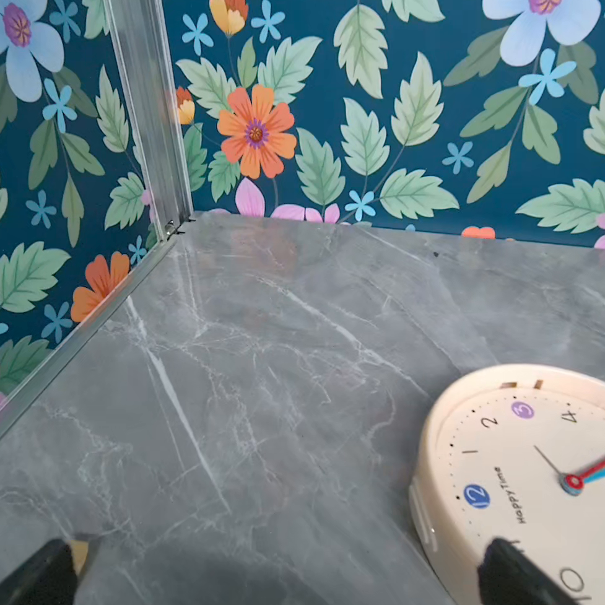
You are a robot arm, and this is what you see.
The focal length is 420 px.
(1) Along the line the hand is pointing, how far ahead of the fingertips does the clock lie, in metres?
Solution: About 0.078 m.
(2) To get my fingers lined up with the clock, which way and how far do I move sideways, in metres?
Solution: Right 0.125 m.
